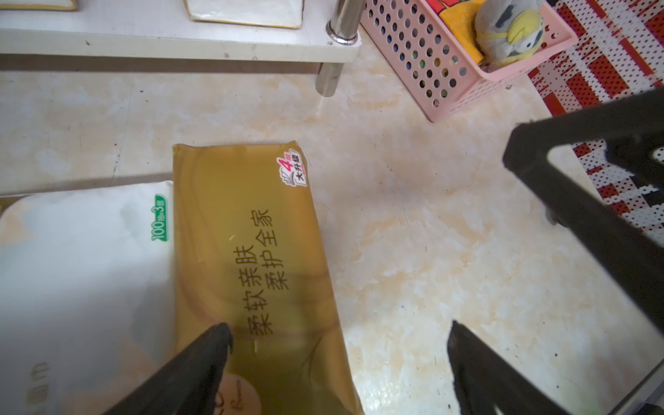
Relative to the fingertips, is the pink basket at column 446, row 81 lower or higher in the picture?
higher

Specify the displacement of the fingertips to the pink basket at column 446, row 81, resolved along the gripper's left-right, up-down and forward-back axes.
right by 12.9 cm, up by 8.6 cm and forward by 23.9 cm

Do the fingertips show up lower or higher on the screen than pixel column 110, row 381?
higher

